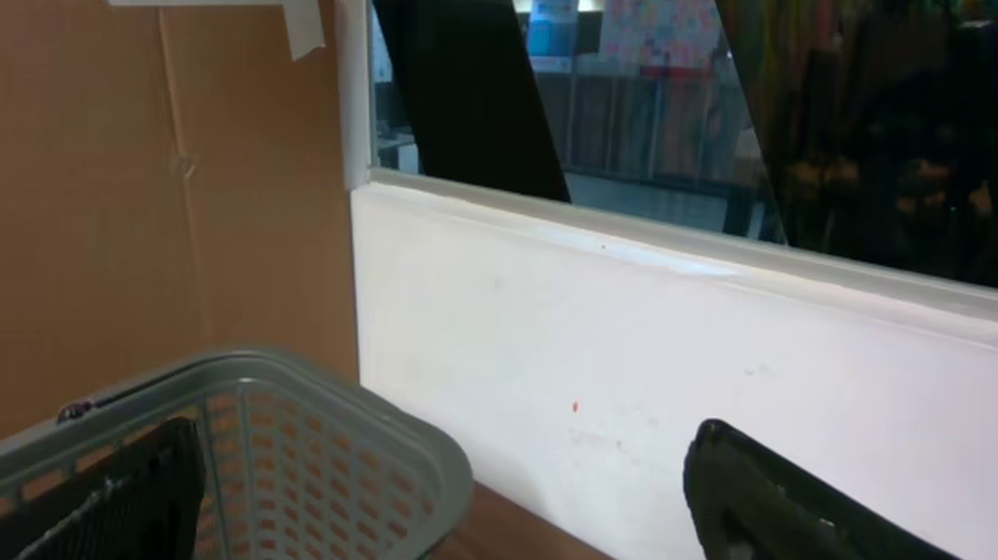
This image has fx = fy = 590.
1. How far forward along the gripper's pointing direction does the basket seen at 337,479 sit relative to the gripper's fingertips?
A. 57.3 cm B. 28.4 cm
B. 28.4 cm
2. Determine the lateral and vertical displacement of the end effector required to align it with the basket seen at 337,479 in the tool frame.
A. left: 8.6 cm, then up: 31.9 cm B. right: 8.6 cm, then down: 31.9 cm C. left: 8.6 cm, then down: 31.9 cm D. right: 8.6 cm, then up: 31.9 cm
C. left: 8.6 cm, then down: 31.9 cm
